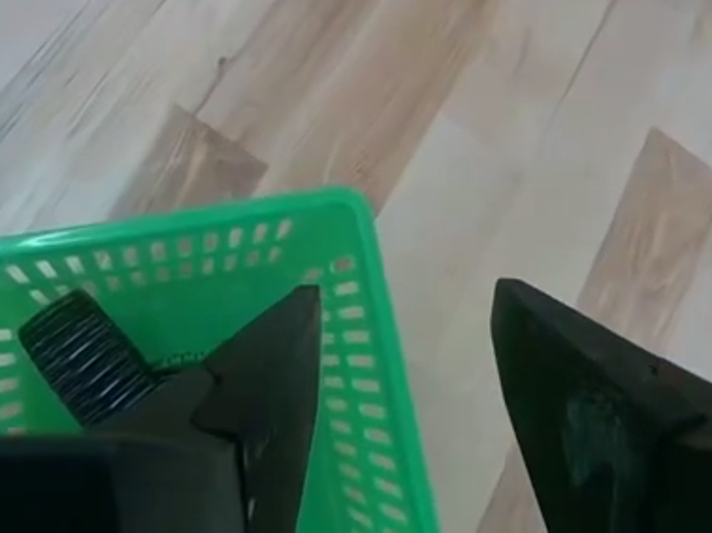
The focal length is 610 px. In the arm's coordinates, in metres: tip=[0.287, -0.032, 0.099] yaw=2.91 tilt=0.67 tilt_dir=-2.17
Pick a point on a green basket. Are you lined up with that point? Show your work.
Green basket: at (189, 270)
Going straight down, the gripper lands at: (301, 337)
Gap right in the picture ≈ -0.040 m
Gap up in the picture ≈ 0.019 m
Picture right, in the arm's axes = (cos(yaw), sin(yaw)) = (cos(2.91), sin(2.91)) = (-0.973, 0.230)
Picture up, in the arm's axes = (-sin(yaw), cos(yaw)) = (-0.230, -0.973)
Move = gap right × picture right + gap up × picture up = -0.040 × (-0.973, 0.230) + 0.019 × (-0.230, -0.973) = (0.035, -0.028) m
Target = tip + move = (0.287, -0.032) + (0.035, -0.028) = (0.322, -0.060) m
Length of the move = √(0.035² + (-0.028)²) = 0.045 m
Lined up (within 0.02 m)? 0.045 ≥ 0.02, so no
